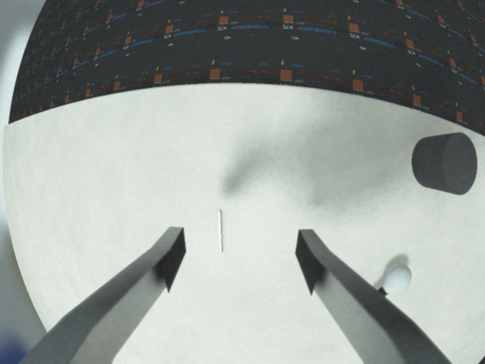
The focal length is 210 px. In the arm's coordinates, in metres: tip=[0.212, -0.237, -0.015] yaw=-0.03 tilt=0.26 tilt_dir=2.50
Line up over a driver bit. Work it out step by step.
Driver bit: pixel (220, 231)
Where the gripper would land: (256, 216)
Gap right in the picture ≈ -0.032 m
Gap up in the picture ≈ -0.016 m
Picture right, in the arm's axes = (cos(yaw), sin(yaw)) = (cos(-0.03), sin(-0.03)) = (1.000, -0.030)
Picture up, in the arm's axes = (-sin(yaw), cos(yaw)) = (0.030, 1.000)
Move = gap right × picture right + gap up × picture up = -0.032 × (1.000, -0.030) + (-0.016) × (0.030, 1.000) = (-0.032, -0.015) m
Target = tip + move = (0.212, -0.237) + (-0.032, -0.015) = (0.180, -0.252) m
Length of the move = √((-0.032)² + (-0.015)²) = 0.035 m
Lined up before moving (within 0.02 m)? 0.035 ≥ 0.02, so no
